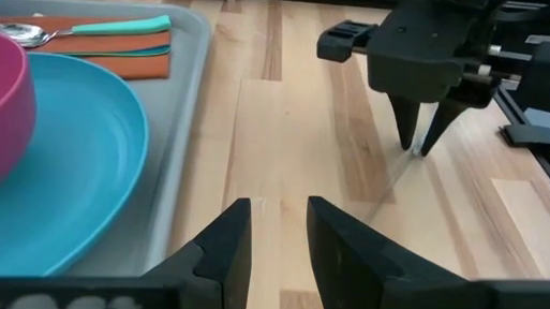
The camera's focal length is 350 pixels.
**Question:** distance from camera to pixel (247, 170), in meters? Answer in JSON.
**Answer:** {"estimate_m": 0.285}

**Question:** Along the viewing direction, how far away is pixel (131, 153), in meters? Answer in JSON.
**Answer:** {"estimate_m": 0.257}

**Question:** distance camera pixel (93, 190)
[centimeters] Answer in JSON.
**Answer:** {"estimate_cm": 24.3}

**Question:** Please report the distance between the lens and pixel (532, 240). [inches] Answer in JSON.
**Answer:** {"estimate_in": 10.5}

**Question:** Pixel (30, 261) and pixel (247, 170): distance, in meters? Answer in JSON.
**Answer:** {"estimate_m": 0.161}

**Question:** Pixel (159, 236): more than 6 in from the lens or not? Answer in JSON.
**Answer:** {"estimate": true}

